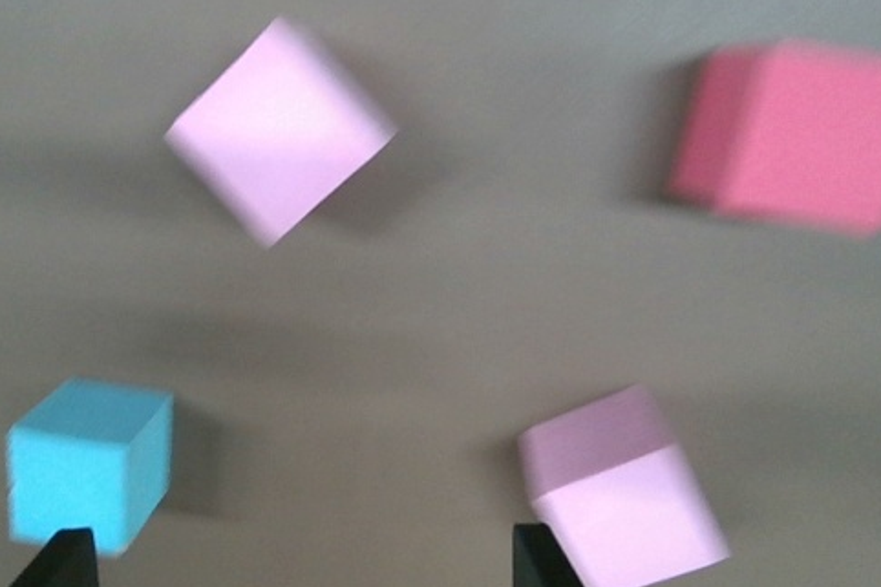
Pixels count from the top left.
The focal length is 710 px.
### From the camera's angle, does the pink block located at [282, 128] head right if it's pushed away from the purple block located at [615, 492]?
no

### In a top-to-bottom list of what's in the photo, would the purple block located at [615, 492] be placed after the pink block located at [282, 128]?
yes

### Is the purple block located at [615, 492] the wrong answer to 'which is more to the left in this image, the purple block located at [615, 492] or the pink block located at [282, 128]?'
yes

